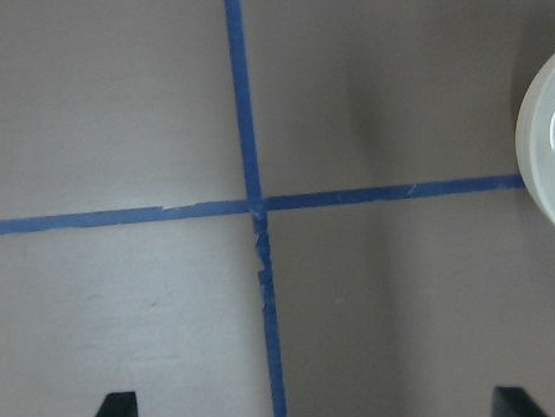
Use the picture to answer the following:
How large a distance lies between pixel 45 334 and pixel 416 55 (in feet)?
1.04

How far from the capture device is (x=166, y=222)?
0.39 meters

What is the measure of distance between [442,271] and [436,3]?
17.9 centimetres

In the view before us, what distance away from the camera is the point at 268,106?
0.38m

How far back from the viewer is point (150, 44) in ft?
1.19

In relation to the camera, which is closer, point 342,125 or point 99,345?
point 342,125

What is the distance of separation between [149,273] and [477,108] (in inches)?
9.69

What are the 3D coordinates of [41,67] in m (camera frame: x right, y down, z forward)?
(-0.151, -0.090, 0.364)

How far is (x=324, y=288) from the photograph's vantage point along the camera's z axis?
0.40 metres

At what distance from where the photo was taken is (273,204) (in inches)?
15.29

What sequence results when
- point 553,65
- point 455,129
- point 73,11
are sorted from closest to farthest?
1. point 553,65
2. point 73,11
3. point 455,129

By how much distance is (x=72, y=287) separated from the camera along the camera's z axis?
39.6 cm

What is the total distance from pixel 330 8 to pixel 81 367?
0.30 metres

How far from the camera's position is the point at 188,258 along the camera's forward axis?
1.294ft

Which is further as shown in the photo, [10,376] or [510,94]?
[10,376]

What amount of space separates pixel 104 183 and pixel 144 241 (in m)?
0.05

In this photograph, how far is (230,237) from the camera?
392mm

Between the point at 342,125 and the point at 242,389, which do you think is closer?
the point at 342,125

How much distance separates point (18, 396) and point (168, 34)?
0.28 metres

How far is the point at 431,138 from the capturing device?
383 mm

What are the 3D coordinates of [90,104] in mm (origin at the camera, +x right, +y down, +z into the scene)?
(-122, -67, 370)

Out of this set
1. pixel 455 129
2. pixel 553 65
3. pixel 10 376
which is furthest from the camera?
pixel 10 376

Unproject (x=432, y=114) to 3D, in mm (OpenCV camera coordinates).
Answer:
(102, -62, 379)
